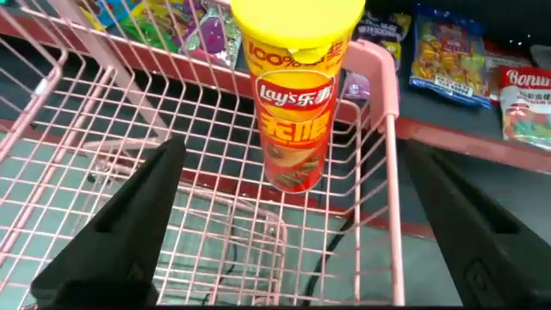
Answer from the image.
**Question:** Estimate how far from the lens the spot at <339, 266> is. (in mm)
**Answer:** 882 mm

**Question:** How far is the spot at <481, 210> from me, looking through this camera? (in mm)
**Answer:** 90 mm

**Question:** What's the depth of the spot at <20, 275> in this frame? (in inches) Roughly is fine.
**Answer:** 29 in

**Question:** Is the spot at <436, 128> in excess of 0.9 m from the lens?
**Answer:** no

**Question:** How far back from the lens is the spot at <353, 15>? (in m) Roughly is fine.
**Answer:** 0.13 m

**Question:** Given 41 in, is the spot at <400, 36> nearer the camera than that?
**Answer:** yes

